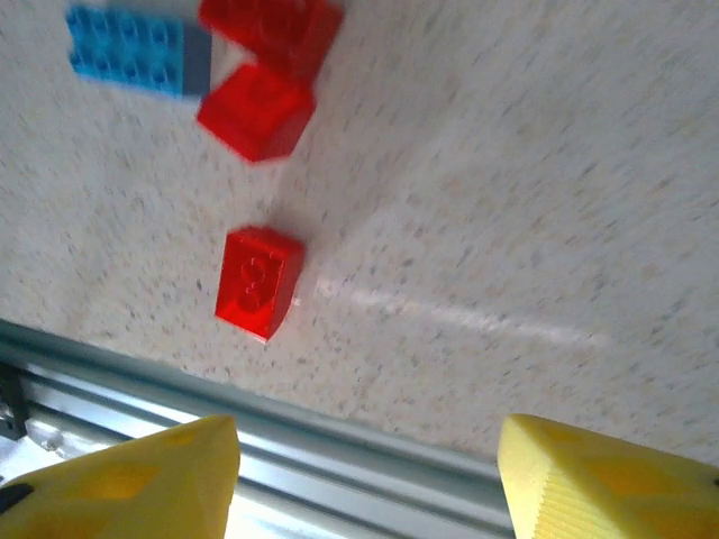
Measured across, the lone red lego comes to 3.5 cm.
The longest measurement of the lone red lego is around 5.1 cm.
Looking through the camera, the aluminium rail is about 25.9 cm away.
